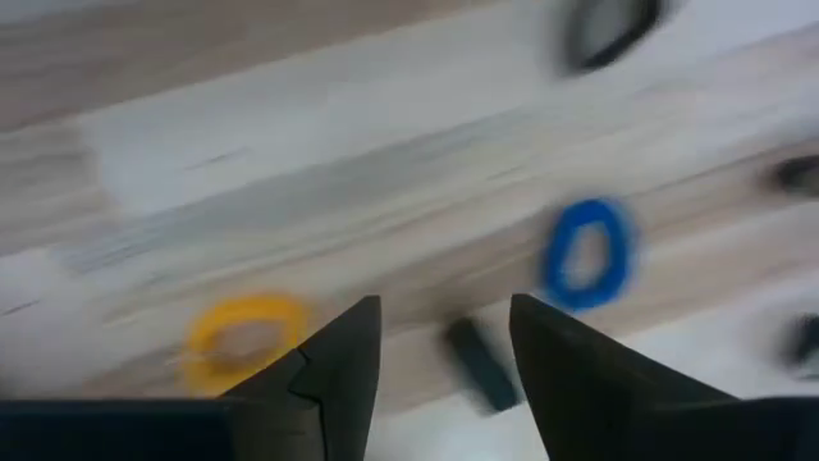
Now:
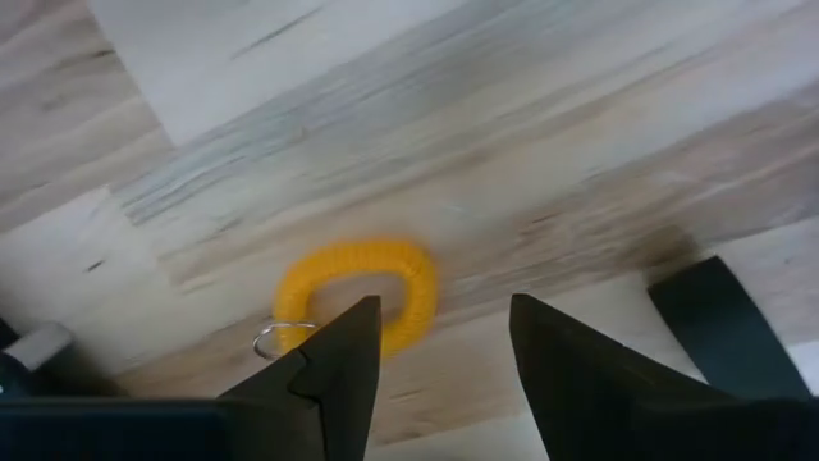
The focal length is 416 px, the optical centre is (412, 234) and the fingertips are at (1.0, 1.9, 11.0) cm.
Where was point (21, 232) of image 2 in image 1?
out of view
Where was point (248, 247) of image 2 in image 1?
[171, 296]
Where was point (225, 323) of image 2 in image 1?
[139, 354]
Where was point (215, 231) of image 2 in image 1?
[146, 282]
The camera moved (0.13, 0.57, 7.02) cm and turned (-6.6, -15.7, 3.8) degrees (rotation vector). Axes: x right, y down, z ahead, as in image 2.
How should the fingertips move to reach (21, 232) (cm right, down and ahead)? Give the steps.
Match in image 1: out of view, so can't triangulate
Estimated depth ≈ 13.7 cm
Right of the camera ≈ -13.1 cm
Down from the camera ≈ -0.1 cm
From the fingertips = (right, down, depth) − fingertips = (-13.1, -0.1, 13.7) − (1.0, 1.9, 11.0) = (-14.1, -2.0, 2.7) cm
Is that point where the fingertips would close? no
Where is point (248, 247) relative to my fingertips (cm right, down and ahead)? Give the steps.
Match in image 1: (171, 296)
Lens distortion: small
Without the rotation = (171, 296) rotated by (6.6, 15.7, -3.8) degrees = (310, 254)
Parallax in x = 310 − 248 = 62 px
Pixels from centre = 310 − 412 = -102 px
Depth = (focal length × move right − pixels from centre × move ahead) / parallax = (416 × 0.13 − (-102) × 7.02) / 62 = (54.08 − (-716.04)) / 62 = 770.12 / 62 = 12.4 cm
Right of the camera = (x − centre x) × depth / focal length = (248 − 412) × 12.4 / 416 = -4.9 cm
Down from the camera = (y − centre y) × depth / focal length = (247 − 234) × 12.4 / 416 = 0.4 cm
From the fingertips = (right, down, depth) − fingertips = (-4.9, 0.4, 12.4) − (1.0, 1.9, 11.0) = (-5.9, -1.5, 1.4) cm
Is that point where the fingertips would close? no
